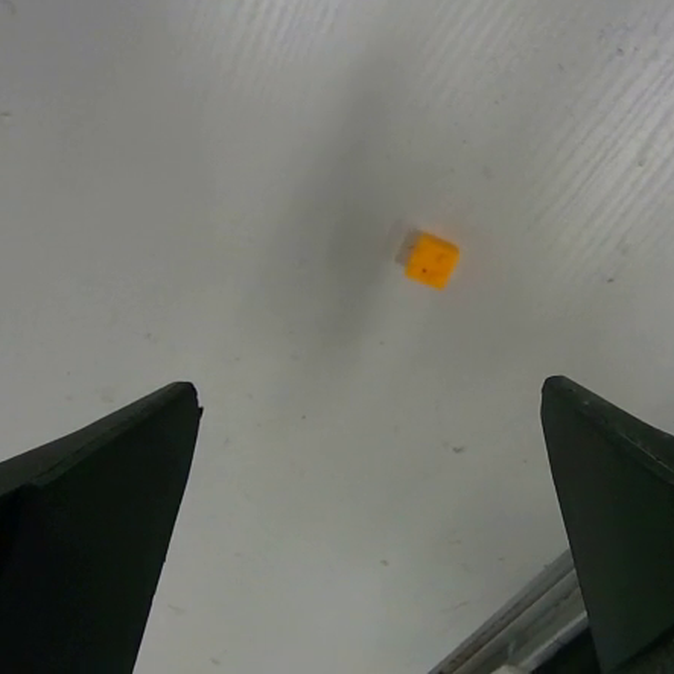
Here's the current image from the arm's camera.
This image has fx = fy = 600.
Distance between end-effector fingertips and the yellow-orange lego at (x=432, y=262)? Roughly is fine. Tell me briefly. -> It measures 9 cm.
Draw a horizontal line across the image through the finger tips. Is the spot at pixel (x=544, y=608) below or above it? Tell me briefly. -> In the image, the spot at pixel (x=544, y=608) is below the finger tips.
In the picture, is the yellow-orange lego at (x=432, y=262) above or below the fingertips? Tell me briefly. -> In the picture, the yellow-orange lego at (x=432, y=262) is above the fingertips.
